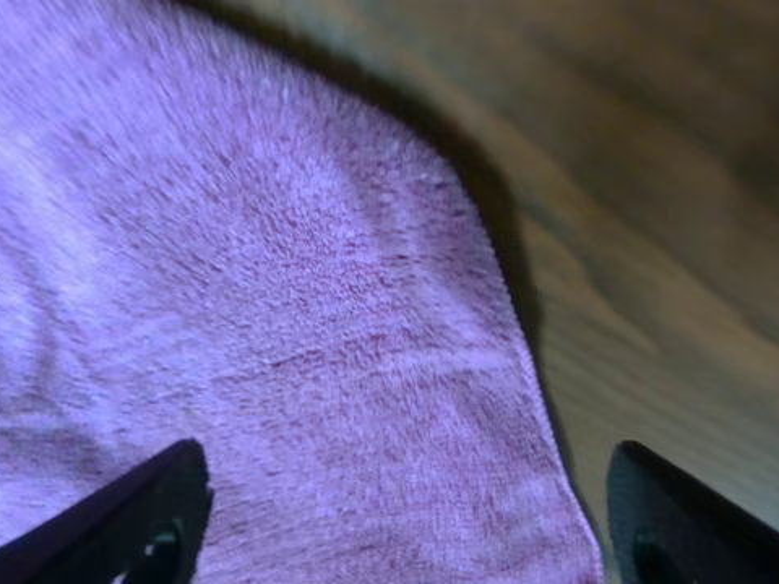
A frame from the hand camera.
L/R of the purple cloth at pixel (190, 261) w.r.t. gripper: Left.
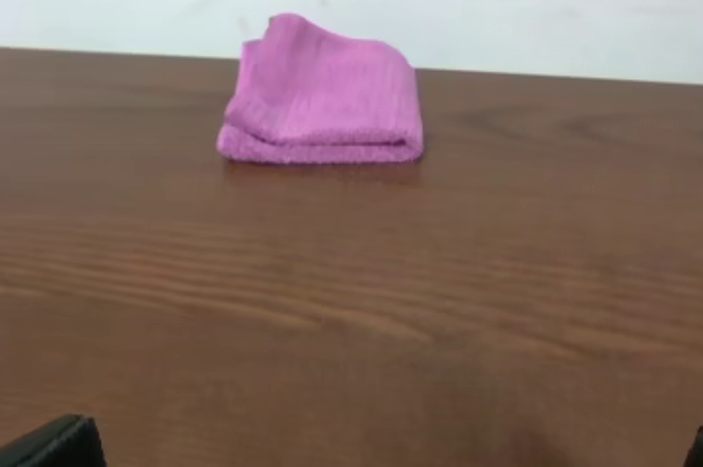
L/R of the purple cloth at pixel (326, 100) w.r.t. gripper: Left.
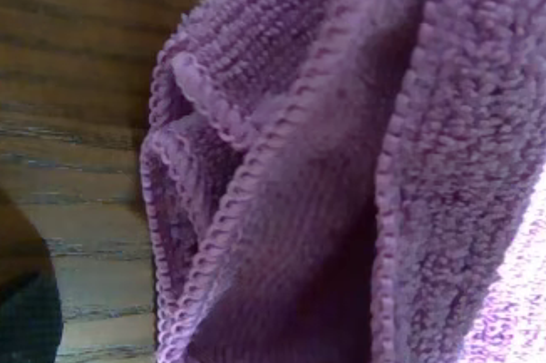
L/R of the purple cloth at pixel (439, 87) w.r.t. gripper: Right.
